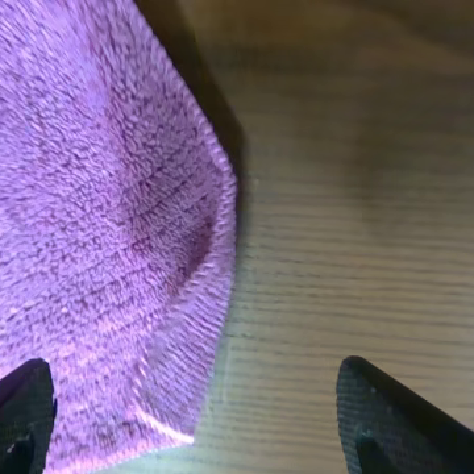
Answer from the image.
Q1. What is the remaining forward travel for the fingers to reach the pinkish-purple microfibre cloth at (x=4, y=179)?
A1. approx. 4.8 cm

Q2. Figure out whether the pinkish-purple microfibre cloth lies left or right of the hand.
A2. left

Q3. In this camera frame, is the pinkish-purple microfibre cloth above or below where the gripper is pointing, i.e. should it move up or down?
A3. up

